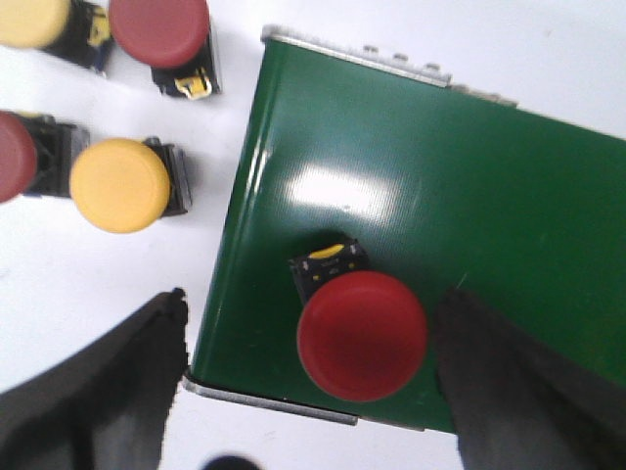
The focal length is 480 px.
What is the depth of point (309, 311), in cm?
16.0
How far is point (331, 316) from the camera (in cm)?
15.8
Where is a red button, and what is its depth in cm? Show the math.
Position in the image: (362, 328)
Edges: (361, 271), (361, 400)
Size in pixels = 400 - 271 = 129 px
Physical size: about 4.2 cm
Depth = focal length * physical size / size in pixels = 480 * 4.2 / 129 = 15.6 cm
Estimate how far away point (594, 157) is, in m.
0.217
